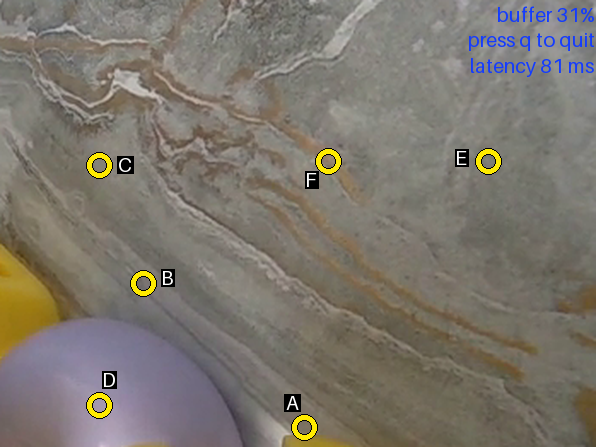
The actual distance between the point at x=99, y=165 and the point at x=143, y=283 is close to 0.022 metres.
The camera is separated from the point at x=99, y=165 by 0.114 metres.
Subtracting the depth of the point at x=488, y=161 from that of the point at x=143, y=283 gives 0.037 metres.
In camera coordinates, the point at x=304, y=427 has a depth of 0.100 metres.
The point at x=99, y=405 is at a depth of 0.098 metres.
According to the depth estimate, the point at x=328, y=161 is 0.089 metres from the camera.
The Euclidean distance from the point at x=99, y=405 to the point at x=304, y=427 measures 0.031 metres.
